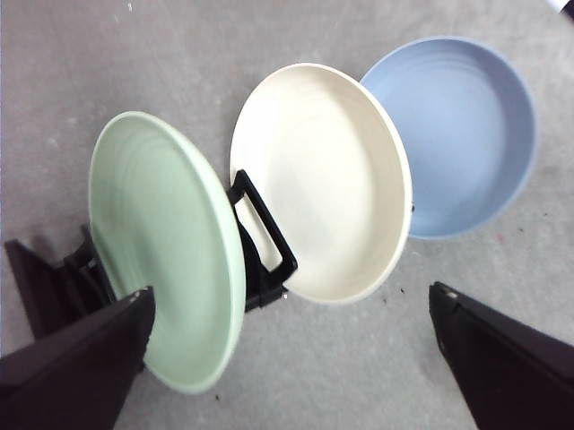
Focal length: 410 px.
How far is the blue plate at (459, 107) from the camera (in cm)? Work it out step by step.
Physical span ≈ 18.3 cm
Opposite edges: (429, 38), (487, 219)
Span in pixels = √((487 - 429)² + (219 - 38)²) = 190 px
Depth = focal length × physical span / span in pixels = 410 × 18.3 / 190 = 39.5 cm
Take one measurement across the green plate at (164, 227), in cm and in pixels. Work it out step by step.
Physical span ≈ 18.7 cm
Opposite edges: (118, 116), (222, 372)
Span in pixels = √((222 - 118)² + (372 - 116)²) = 276 px
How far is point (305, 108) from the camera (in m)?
0.338
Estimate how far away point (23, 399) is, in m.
0.075
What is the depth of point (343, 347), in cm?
40.4
